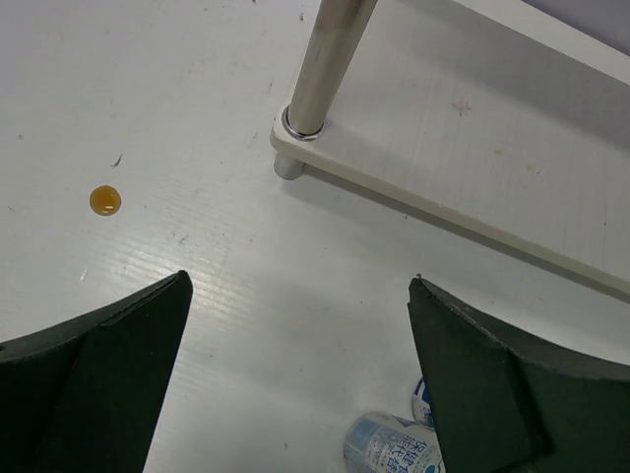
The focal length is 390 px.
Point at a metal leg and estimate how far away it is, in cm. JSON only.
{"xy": [342, 20], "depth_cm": 17.4}
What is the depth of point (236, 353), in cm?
27.3
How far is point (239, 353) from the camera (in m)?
0.273
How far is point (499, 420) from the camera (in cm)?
7.8
